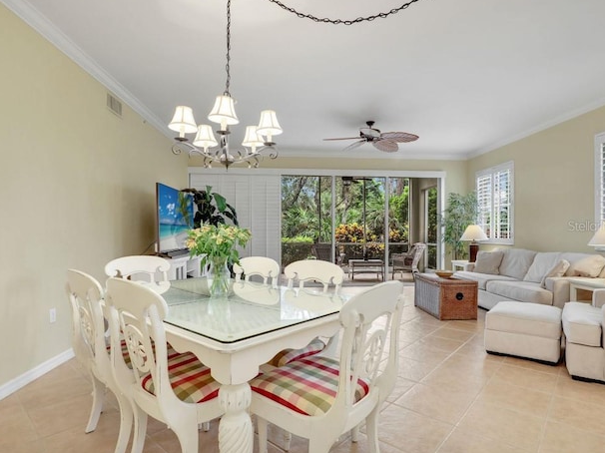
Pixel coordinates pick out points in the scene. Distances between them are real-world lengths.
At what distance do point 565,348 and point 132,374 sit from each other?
336 cm

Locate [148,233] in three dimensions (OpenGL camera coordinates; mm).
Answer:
(-2103, -102, -4825)

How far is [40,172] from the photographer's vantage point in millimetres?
2714

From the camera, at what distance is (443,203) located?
7.10 m

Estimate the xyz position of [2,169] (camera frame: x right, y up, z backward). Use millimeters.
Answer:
(-1995, 382, -2365)

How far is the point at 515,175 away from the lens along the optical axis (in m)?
5.67

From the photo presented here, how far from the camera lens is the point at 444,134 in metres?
5.63

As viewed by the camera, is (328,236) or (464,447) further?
(328,236)

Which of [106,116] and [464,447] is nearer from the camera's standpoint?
[464,447]

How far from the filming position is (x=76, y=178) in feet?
10.4

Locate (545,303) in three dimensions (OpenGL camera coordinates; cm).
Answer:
(270, -86, -385)

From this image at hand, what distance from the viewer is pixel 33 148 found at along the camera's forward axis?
2.64 m

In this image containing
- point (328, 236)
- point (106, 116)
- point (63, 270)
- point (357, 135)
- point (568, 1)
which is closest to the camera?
point (568, 1)

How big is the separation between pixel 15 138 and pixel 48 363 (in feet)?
5.75

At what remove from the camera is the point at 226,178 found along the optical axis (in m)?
6.86

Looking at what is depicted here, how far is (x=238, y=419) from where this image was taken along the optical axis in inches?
52.6

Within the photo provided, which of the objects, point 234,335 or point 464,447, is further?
point 464,447

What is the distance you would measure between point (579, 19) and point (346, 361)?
3.00 m

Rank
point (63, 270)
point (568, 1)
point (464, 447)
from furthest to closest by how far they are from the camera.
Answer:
point (63, 270)
point (568, 1)
point (464, 447)

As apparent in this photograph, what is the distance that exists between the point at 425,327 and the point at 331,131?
3.19 m

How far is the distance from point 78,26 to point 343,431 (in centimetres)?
329

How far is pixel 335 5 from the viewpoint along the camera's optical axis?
7.88 ft

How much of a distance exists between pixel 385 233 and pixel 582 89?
12.9 ft
